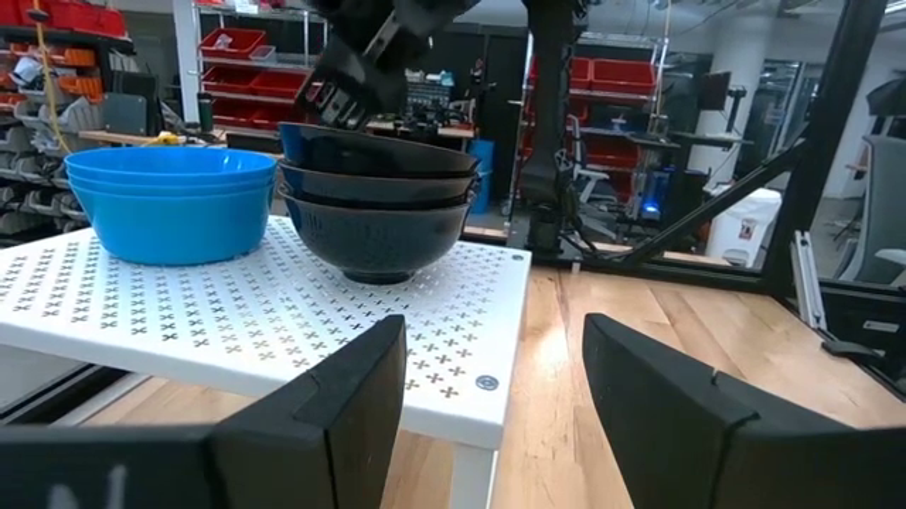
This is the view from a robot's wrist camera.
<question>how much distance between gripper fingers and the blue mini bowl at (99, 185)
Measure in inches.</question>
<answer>About 10.2 in.</answer>
